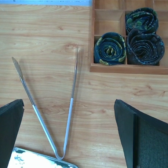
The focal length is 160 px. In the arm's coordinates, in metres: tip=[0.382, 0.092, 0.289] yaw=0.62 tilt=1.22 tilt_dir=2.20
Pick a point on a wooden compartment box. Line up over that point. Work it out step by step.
Wooden compartment box: pixel (155, 70)
Spot straight below the gripper: (76, 126)
Gap right in the picture ~ 0.203 m
Gap up in the picture ~ 0.134 m
Picture right, in the arm's axes = (cos(yaw), sin(yaw)) = (cos(0.62), sin(0.62)) = (0.814, 0.581)
Picture up, in the arm's axes = (-sin(yaw), cos(yaw)) = (-0.581, 0.814)
Move = gap right * picture right + gap up * picture up = 0.203 * (0.814, 0.581) + 0.134 * (-0.581, 0.814) = (0.087, 0.227) m
New position = tip + move = (0.382, 0.092) + (0.087, 0.227) = (0.469, 0.319) m
Length of the move = sqrt(0.087**2 + 0.227**2) = 0.243 m
Lined up already (within 0.02 m)? 0.243 >= 0.02, so no
